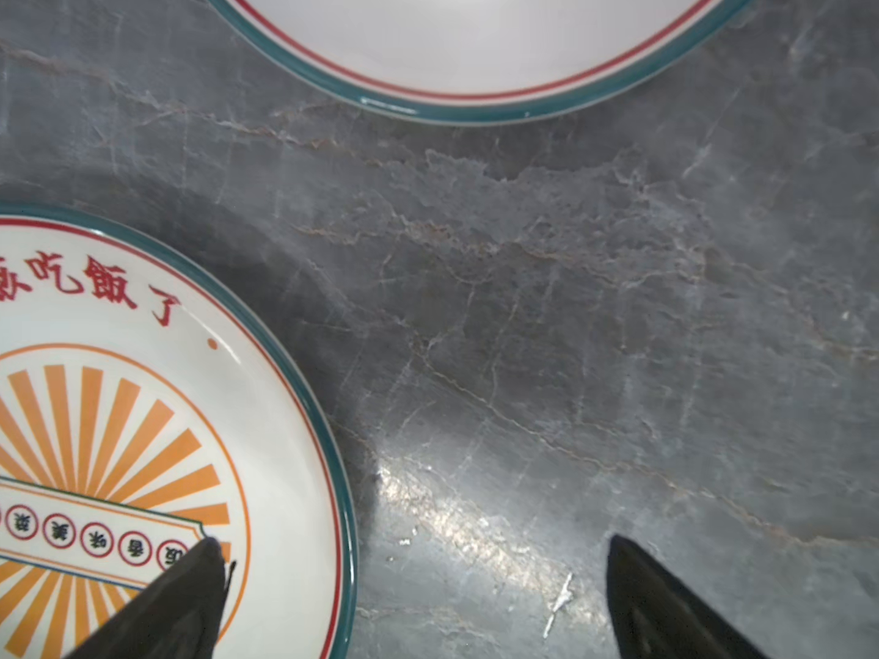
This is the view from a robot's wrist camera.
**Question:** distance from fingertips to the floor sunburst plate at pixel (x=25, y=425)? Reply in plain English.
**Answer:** It's 14.8 cm.

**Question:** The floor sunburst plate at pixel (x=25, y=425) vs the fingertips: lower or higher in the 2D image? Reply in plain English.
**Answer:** In the 2D image, the floor sunburst plate at pixel (x=25, y=425) appears higher than the fingertips.

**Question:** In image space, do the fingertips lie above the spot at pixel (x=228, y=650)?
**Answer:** Yes.

